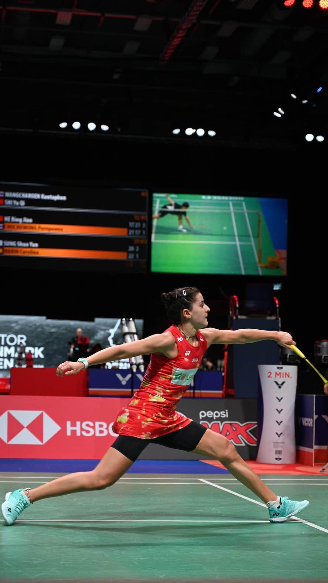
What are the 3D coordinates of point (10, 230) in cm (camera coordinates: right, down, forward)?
(-359, -144, 1659)

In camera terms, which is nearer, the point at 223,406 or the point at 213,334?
the point at 213,334

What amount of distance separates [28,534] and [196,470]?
4.19m

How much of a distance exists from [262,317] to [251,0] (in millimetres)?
5557

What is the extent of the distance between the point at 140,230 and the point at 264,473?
31.7 ft

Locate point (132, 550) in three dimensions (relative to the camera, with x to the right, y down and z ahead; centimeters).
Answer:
(-19, 155, 425)

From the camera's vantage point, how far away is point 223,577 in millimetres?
3652

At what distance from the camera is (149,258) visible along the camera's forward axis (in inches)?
696

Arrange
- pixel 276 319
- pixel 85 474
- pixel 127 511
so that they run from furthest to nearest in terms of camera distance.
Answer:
1. pixel 276 319
2. pixel 127 511
3. pixel 85 474

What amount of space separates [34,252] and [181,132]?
471 cm

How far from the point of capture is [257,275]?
17875 millimetres

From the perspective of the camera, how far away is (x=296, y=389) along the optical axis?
9.72 meters

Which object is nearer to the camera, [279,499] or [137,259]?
[279,499]

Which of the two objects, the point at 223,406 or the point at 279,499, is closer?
the point at 279,499

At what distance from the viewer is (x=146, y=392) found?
16.0 feet

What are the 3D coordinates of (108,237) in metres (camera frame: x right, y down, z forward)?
(-1.34, -1.31, 17.06)

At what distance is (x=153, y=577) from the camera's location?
3.63 m

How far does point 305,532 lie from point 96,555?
1565 mm

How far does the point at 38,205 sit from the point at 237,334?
41.0ft

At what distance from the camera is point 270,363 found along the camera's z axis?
40.4 ft

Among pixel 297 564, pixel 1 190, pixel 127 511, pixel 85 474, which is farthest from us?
pixel 1 190

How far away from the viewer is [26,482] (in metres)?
7.12

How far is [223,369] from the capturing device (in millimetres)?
16328
